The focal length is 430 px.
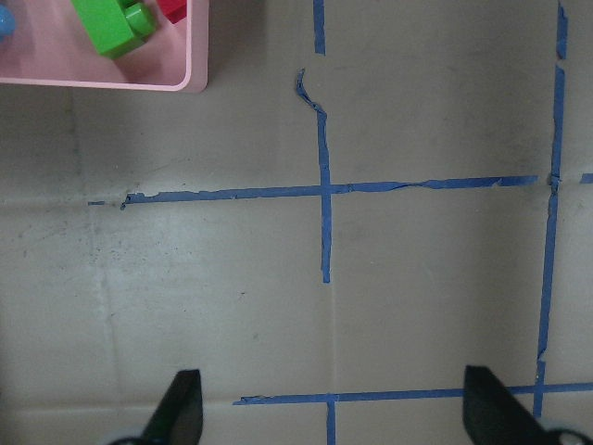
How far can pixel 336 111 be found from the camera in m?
0.431

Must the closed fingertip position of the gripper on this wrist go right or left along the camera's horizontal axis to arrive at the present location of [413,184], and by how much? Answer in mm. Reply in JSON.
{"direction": "right", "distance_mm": 105}

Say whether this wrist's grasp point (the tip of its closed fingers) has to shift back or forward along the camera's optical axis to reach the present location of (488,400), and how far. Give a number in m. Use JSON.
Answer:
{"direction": "back", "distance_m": 0.033}

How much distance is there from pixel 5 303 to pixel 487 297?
53.2 cm

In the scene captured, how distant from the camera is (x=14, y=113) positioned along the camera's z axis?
43.1 cm

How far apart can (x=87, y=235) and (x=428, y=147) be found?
37.0 centimetres

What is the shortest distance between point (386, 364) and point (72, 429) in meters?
0.375

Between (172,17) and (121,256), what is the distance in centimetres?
24.8

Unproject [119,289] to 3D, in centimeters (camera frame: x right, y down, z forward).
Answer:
(-19.9, 7.6, 46.7)

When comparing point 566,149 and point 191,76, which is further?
point 566,149

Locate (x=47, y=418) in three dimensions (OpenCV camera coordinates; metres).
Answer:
(-0.298, 0.233, 0.498)

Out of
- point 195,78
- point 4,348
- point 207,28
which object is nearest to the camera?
point 195,78

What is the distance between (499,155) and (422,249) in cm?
12.4

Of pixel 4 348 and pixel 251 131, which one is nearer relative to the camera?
pixel 251 131

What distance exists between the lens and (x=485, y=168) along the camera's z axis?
1.451 ft

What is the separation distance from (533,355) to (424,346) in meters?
0.124

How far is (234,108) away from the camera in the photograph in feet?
1.414

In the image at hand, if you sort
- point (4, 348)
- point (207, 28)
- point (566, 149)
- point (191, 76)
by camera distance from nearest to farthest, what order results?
point (191, 76) → point (207, 28) → point (566, 149) → point (4, 348)

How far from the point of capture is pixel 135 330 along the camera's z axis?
476 millimetres

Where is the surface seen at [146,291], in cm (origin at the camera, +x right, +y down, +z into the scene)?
(-17.0, 7.9, 46.8)

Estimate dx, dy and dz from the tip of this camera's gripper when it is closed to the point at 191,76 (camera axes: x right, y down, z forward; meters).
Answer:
(-0.097, -0.171, 0.173)

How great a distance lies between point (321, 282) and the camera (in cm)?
46.6

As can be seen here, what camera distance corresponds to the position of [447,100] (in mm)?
429

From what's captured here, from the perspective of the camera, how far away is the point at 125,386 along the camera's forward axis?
48.9 cm

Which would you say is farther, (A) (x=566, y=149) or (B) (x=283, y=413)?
(B) (x=283, y=413)

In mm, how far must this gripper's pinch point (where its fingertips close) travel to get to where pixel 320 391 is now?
358

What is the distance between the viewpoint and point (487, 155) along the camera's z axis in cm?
44.0
